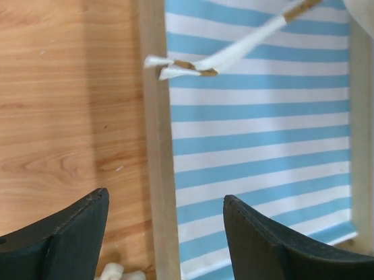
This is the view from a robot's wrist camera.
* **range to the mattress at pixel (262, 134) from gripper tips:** 263 mm.
